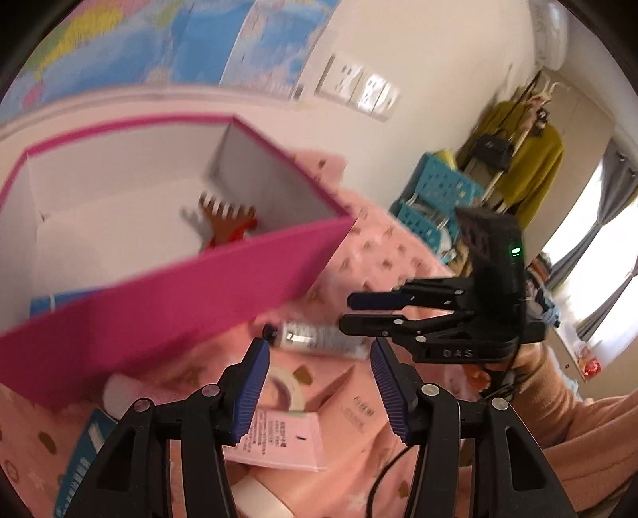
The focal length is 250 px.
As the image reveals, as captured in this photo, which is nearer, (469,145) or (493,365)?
(493,365)

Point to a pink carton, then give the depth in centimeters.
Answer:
(279, 442), 12.4 centimeters

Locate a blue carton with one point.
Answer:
[60,301]

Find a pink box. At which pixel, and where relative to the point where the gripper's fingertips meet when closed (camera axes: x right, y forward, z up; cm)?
[168, 295], offset (-7.7, -2.3, 2.7)

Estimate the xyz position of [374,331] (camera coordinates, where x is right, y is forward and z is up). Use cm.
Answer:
(4.2, 18.5, -3.9)

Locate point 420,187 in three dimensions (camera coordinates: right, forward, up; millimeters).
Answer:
(374, 820, 349)

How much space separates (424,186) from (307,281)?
2.537 ft

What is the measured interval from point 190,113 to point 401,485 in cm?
45.6

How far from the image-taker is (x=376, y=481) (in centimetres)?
14.5

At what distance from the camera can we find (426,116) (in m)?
0.570

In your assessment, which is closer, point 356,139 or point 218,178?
point 218,178

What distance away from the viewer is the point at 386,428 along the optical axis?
18.4 cm

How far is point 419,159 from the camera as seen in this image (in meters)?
0.748

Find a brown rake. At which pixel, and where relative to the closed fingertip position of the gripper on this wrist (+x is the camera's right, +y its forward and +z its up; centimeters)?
[227,219], offset (-9.9, 11.4, 10.0)

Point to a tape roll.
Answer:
(285, 389)

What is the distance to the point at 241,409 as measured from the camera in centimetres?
7.0

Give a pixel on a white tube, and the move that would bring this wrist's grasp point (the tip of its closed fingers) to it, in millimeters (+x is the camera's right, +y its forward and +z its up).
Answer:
[315, 337], offset (-4, 78, -14)

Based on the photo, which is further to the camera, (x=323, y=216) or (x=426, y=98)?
(x=426, y=98)

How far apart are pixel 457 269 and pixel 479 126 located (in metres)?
0.740

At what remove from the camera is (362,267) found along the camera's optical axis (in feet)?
1.102

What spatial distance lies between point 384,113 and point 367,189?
10.20 inches

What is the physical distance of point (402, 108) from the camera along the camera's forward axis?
492 millimetres

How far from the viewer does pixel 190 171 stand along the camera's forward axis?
0.947 feet
